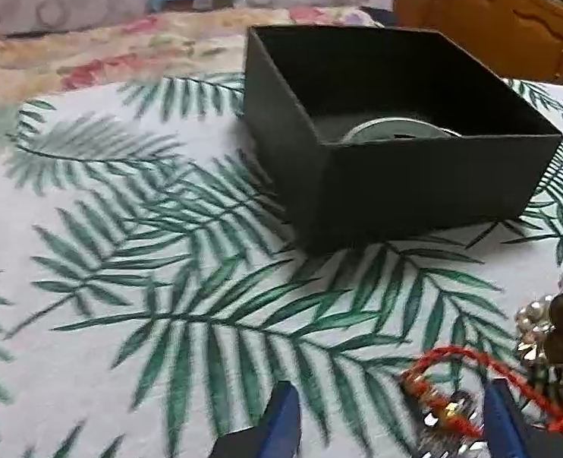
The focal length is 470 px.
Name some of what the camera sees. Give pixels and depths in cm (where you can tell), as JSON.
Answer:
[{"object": "red cord bracelet", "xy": [448, 385]}, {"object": "leaf-patterned cloth", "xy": [129, 305], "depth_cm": 17.6}, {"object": "open black box", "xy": [432, 184], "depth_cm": 18.9}]

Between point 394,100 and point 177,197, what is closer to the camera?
point 177,197

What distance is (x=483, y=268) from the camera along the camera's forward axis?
202 millimetres

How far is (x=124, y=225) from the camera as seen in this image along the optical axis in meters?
0.208

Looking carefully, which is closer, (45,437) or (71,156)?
(45,437)

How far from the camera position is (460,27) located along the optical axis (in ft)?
5.558

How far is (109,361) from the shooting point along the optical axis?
15.8 centimetres

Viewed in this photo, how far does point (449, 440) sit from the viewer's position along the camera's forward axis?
0.434ft

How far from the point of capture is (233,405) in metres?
0.148

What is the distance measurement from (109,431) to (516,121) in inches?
9.29

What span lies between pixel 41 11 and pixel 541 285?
2114mm

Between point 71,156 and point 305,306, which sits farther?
point 71,156

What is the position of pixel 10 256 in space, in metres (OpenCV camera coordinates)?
(-0.128, 0.009, 0.190)

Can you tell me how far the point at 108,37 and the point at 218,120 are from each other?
43.68 inches

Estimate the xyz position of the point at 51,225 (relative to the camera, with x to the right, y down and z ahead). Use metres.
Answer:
(-0.112, -0.004, 0.205)

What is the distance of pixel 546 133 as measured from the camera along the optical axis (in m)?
0.202

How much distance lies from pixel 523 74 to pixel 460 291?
155.8cm

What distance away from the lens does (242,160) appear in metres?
0.248
